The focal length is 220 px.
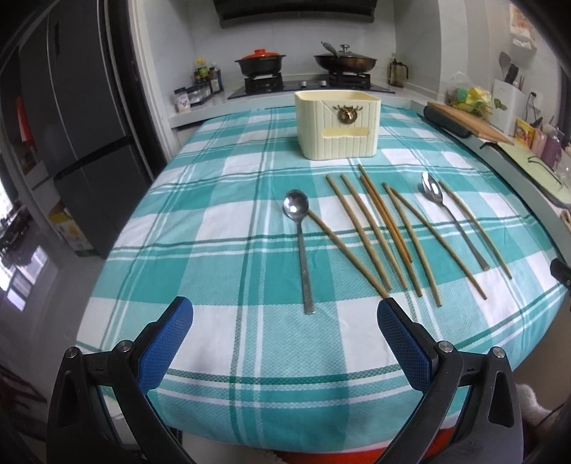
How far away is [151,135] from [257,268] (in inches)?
31.94

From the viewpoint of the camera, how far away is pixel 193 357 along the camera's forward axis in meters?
0.172

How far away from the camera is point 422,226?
0.263 metres

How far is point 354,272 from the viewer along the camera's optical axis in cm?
22.8

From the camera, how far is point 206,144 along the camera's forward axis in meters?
0.548

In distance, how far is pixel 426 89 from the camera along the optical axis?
0.766m

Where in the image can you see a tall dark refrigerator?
[71,125]

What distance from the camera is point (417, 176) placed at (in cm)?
35.5

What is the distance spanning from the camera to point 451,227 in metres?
0.257

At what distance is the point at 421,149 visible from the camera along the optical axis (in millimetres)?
434

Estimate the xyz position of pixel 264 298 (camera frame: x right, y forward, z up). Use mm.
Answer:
(-19, 216, -63)

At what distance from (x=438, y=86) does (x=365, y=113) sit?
84.2 centimetres

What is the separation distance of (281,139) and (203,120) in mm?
463

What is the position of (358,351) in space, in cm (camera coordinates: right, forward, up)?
(6.5, 16.6, -10.0)

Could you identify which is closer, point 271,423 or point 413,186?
point 271,423

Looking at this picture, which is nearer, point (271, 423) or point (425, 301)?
point (271, 423)

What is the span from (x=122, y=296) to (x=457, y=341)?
0.390 metres

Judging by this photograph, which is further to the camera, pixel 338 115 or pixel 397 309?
pixel 338 115
